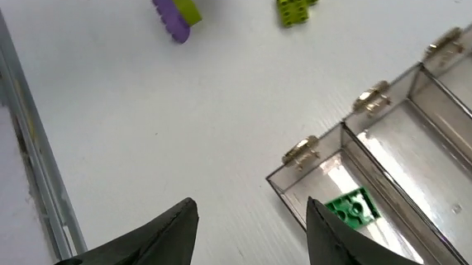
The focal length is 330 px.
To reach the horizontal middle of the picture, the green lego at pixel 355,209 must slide left.
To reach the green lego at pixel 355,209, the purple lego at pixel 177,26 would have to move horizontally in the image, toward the right.
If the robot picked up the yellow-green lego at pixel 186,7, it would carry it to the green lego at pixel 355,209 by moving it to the right in the frame.
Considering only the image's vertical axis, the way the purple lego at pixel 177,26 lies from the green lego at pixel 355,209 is up.
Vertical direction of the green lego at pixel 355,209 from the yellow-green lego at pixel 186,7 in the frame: down
